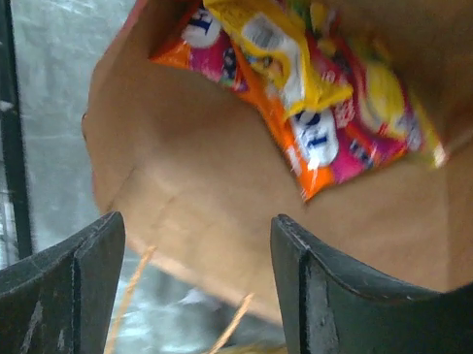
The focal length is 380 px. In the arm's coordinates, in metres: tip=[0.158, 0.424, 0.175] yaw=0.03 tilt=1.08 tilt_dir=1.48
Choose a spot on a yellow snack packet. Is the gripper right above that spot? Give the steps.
Yellow snack packet: at (270, 36)
Spot straight below the gripper: (171, 228)
Offset right in the picture ≈ 0.063 m
Offset up in the picture ≈ 0.133 m
Picture right, in the arm's axes = (cos(yaw), sin(yaw)) = (cos(0.03), sin(0.03)) = (1.000, 0.030)
Picture up, in the arm's axes = (-sin(yaw), cos(yaw)) = (-0.030, 1.000)
Move = offset right × picture right + offset up × picture up = 0.063 × (1.000, 0.030) + 0.133 × (-0.030, 1.000) = (0.059, 0.135) m
Goal = tip + move = (0.158, 0.424) + (0.059, 0.135) = (0.217, 0.559) m
Length of the move = √(0.059² + 0.135²) = 0.147 m
Lined up (within 0.02 m)? 0.147 ≥ 0.02, so no
